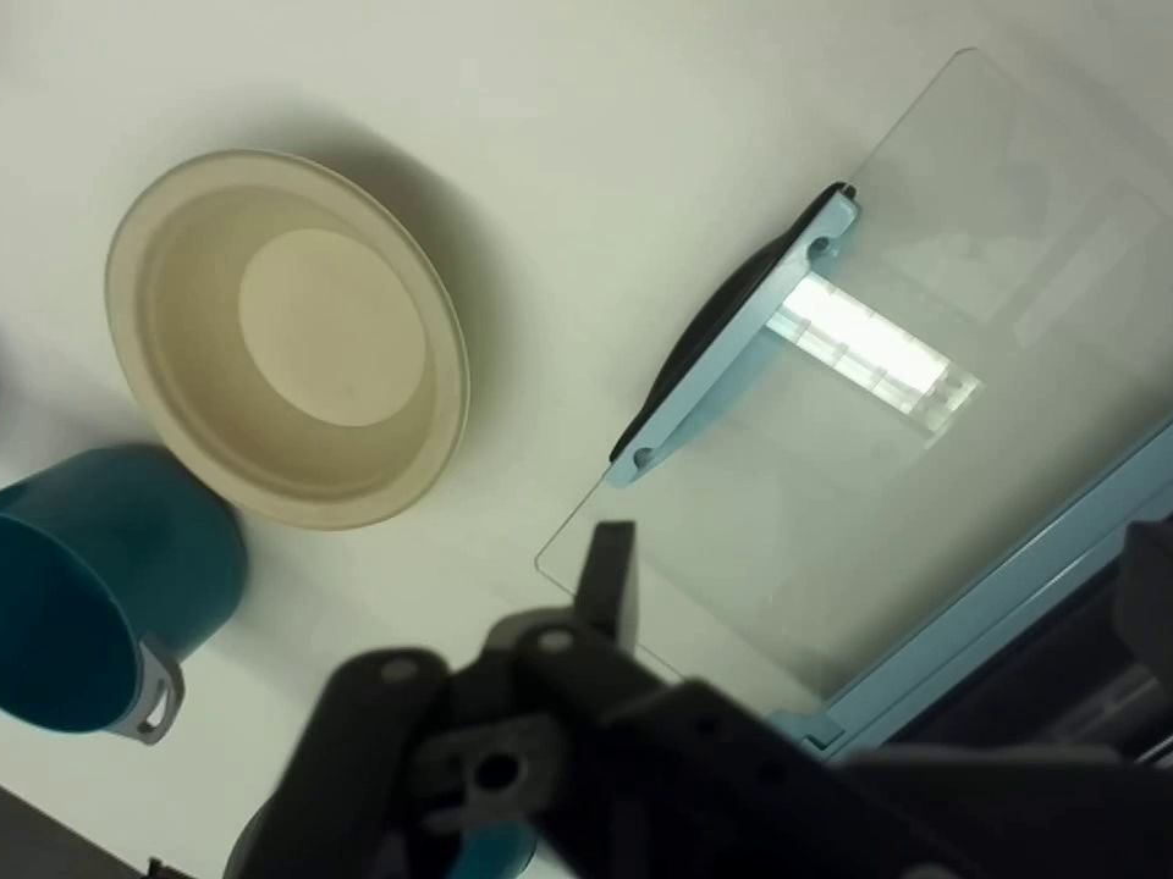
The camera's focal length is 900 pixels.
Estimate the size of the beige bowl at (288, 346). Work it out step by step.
Physical size ≈ 15.6 cm
Edge pixels: (177, 167), (399, 509)
Size in pixels = √((399 - 177)² + (509 - 167)²) = 408 px
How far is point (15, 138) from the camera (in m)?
0.391
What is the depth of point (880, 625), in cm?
39.5
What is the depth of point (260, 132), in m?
0.366
